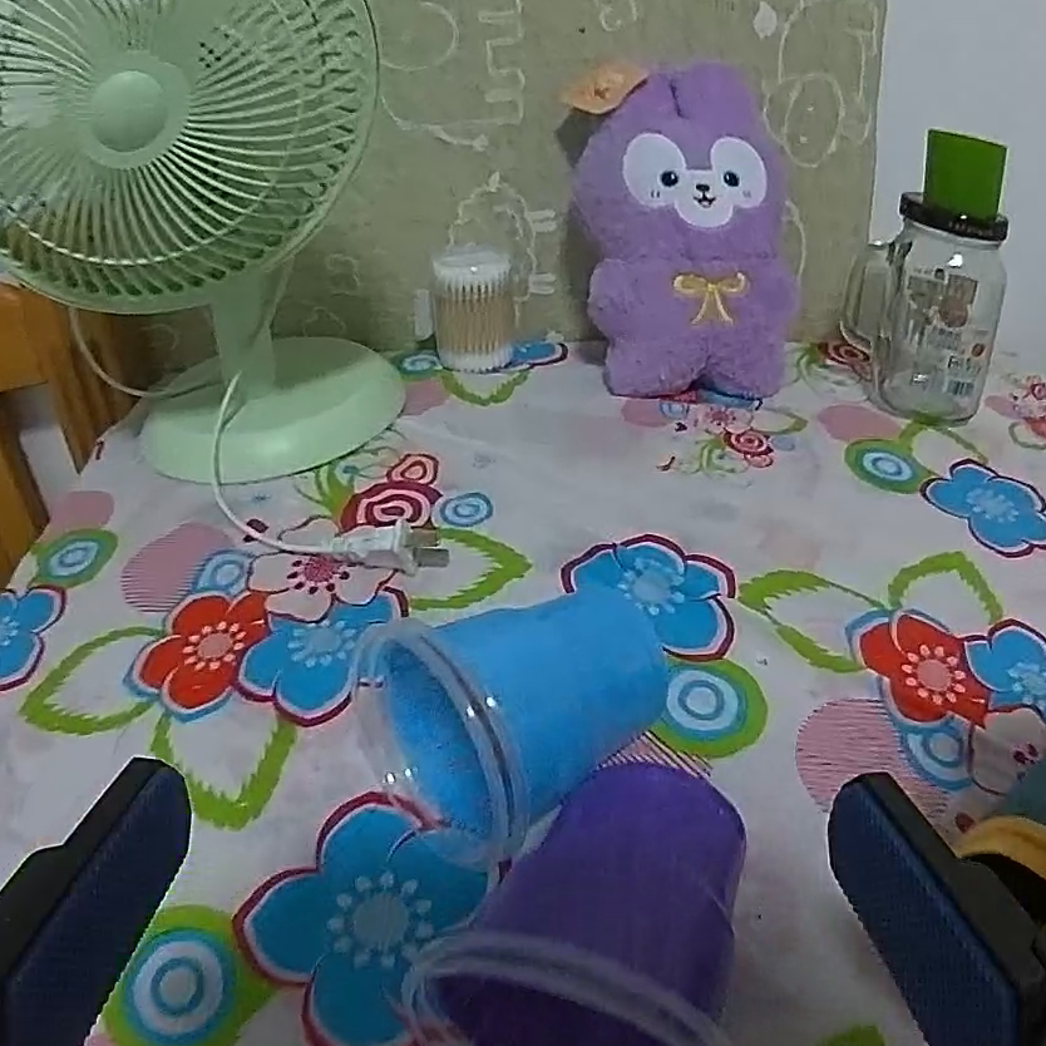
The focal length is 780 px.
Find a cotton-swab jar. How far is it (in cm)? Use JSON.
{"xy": [472, 279], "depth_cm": 48.5}
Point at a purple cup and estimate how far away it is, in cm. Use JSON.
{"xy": [591, 975], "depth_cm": 12.7}
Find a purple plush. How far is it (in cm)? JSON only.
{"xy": [681, 176], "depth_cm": 42.2}
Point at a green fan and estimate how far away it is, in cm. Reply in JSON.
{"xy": [158, 69], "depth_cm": 25.1}
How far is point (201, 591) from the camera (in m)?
0.341
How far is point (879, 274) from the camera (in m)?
0.453
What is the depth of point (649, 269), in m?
0.440
